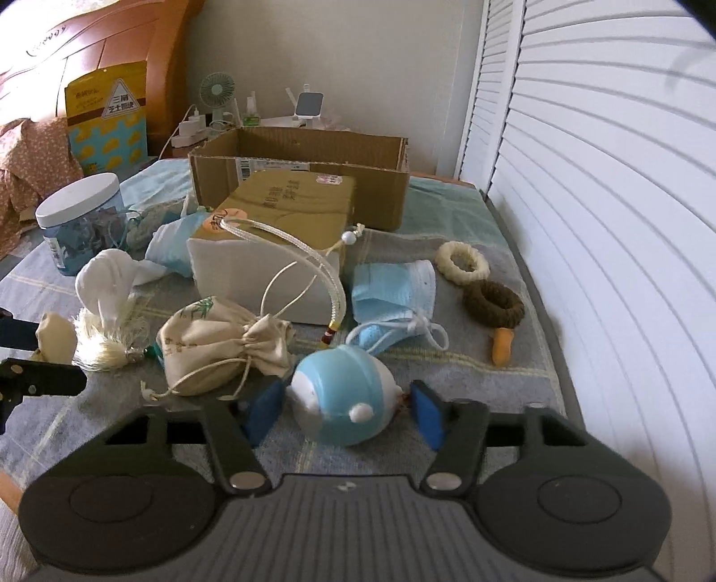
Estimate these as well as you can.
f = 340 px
To keep the white-lidded jar in the shot while discarding one half, right or left, which half goes?
Answer:
right
Which way would a fan aimed from the blue-and-white round toy at the white-lidded jar push the air, left or right as seen by the camera?
Answer:
left
Sharing only one half of the picture, right or left, which half would mostly show the cream cloth at column 207, row 340?
Answer:
left
A card covers exactly one half of the image, right or left. Which half must it be if the cream cloth at column 207, row 340 is showing?
Answer:
right
If paint floods the photo upward from the bottom, does the blue-and-white round toy stay clear of it longer than the white-lidded jar?
Answer:
no
Cropping slivers off the image's lower edge, which object is lost sooner, the blue-and-white round toy or the white-lidded jar?
Answer:
the blue-and-white round toy
